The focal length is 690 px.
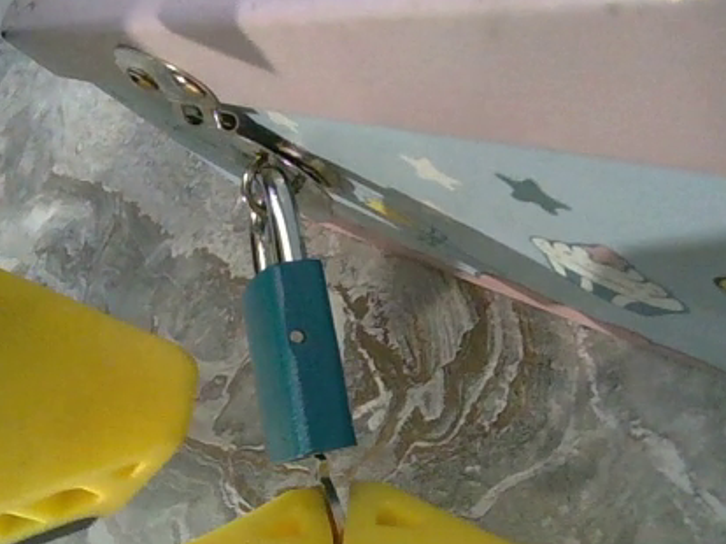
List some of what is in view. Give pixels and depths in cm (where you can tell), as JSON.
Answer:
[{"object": "key", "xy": [330, 499], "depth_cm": 8.7}, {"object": "pale blue cartoon tin", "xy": [555, 39]}, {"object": "small teal padlock", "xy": [300, 360], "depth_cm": 8.8}]

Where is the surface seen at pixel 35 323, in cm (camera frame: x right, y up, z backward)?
(-5.7, -0.9, -11.7)

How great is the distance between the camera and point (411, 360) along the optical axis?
0.128 m

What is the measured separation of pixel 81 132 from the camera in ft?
1.100

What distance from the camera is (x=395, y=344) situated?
13.2 centimetres

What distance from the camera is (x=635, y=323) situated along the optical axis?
3.51 inches

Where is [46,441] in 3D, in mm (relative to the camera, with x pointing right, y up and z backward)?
(-50, -27, -107)

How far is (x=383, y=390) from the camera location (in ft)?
0.424

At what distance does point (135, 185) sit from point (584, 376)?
19.9 centimetres

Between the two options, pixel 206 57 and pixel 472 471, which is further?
pixel 472 471

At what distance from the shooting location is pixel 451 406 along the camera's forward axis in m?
0.117

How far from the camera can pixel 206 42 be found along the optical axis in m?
0.071

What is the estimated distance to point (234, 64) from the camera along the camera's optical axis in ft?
0.236

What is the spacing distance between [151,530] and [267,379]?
0.085 metres

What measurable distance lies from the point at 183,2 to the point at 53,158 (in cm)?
31.4

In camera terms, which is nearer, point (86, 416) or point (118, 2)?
point (118, 2)

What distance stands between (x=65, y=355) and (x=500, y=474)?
0.073m

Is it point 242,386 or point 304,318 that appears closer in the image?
point 304,318
